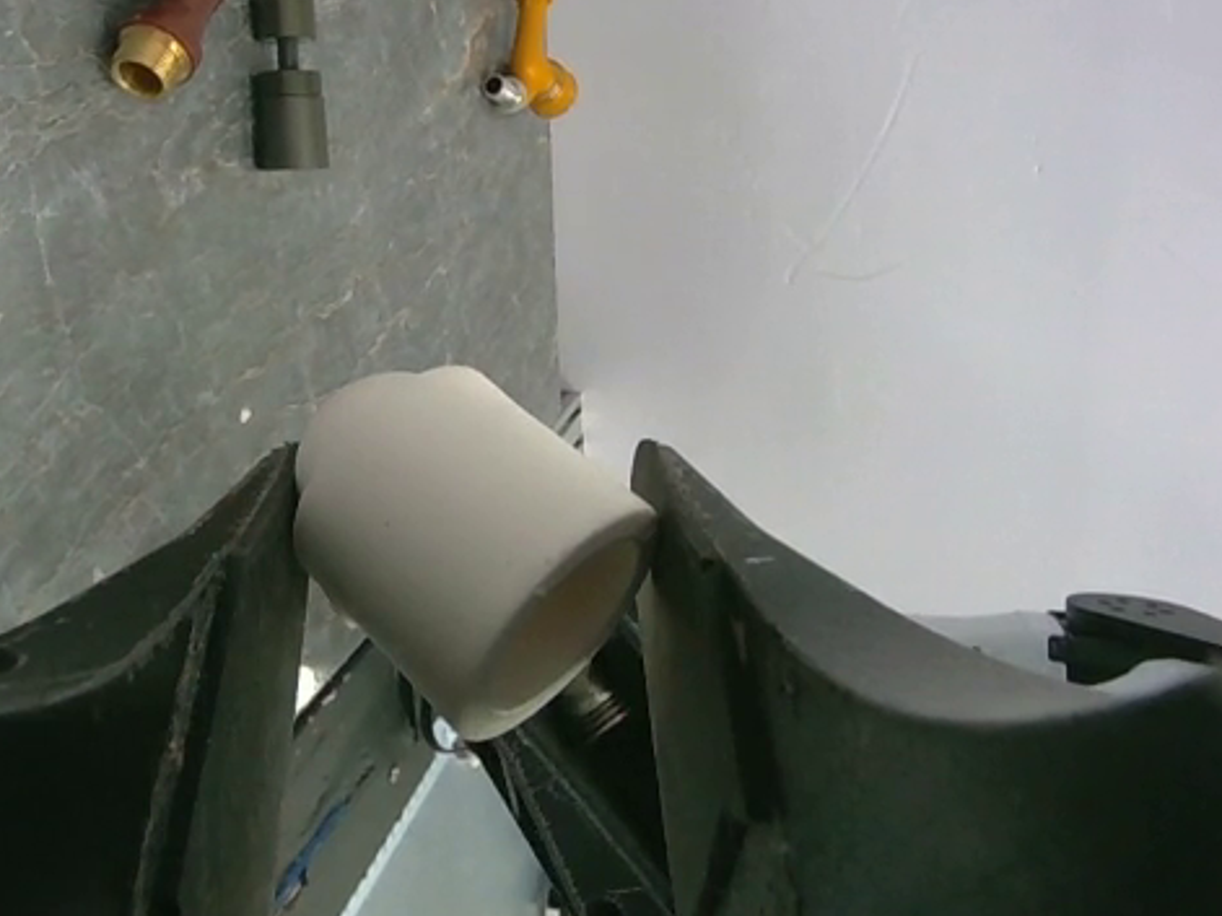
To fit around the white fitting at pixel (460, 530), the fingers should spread 3 cm.
